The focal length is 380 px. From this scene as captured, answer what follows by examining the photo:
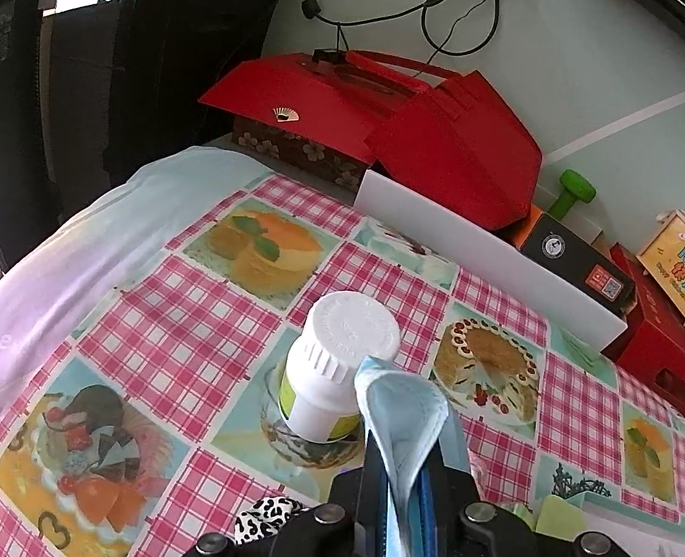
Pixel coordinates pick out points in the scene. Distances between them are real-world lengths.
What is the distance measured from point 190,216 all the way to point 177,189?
0.053 m

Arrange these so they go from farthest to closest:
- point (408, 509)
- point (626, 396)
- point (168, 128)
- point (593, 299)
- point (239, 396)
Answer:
point (168, 128) > point (593, 299) > point (626, 396) > point (239, 396) > point (408, 509)

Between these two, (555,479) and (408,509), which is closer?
(408,509)

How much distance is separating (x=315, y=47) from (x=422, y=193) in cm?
44.7

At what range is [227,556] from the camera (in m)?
0.056

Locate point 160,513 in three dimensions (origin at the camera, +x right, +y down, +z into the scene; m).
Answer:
(-0.115, 0.130, 0.173)

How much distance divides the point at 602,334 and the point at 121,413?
52.7cm

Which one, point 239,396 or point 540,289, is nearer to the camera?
point 239,396

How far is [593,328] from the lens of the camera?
1.345ft

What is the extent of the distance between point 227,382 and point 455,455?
0.623 feet

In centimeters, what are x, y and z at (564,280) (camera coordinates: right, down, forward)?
(26.8, -0.6, 40.5)

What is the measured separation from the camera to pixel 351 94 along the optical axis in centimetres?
51.7

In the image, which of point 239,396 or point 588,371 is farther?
point 588,371

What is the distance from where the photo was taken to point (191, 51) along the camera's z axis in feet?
1.590

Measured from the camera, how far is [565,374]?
333mm

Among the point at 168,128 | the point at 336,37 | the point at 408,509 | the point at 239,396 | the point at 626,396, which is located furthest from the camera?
the point at 336,37

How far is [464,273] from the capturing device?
1.303 feet

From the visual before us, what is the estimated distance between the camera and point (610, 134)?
0.515 m

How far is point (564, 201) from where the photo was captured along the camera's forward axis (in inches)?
23.13

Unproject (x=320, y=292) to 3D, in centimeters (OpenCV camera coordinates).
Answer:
(-1.9, 1.2, 32.6)

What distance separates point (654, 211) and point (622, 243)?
0.098m

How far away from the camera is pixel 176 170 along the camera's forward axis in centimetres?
39.8

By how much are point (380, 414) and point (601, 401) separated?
0.366 m
